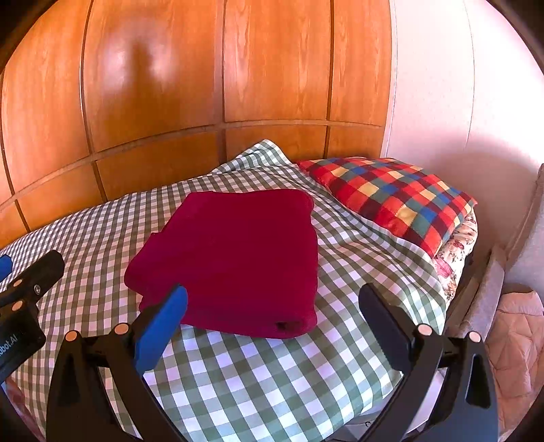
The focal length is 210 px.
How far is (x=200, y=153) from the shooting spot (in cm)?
48.8

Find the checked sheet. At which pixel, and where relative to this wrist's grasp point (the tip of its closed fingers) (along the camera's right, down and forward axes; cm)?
(258, 384), offset (-1.2, 9.7, 1.5)

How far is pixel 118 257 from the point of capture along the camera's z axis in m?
0.27

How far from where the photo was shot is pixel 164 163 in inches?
18.35

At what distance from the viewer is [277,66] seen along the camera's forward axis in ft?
1.32

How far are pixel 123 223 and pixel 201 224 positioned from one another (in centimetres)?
24.3

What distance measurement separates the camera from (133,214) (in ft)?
1.21

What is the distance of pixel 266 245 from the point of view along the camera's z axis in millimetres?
211

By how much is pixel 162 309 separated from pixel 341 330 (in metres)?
0.17

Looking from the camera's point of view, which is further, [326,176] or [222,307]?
[326,176]

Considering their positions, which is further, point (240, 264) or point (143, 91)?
point (143, 91)

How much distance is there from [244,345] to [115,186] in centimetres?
51.7

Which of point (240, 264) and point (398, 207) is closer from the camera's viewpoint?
point (240, 264)

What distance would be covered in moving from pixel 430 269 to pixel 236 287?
0.844 ft

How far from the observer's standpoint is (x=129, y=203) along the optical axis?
1.322 ft

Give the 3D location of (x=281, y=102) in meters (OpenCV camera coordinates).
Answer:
(0.027, -0.329, 0.475)

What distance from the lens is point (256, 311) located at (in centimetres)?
15.4

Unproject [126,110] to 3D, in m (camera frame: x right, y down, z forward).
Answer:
(-0.331, -0.271, 0.335)
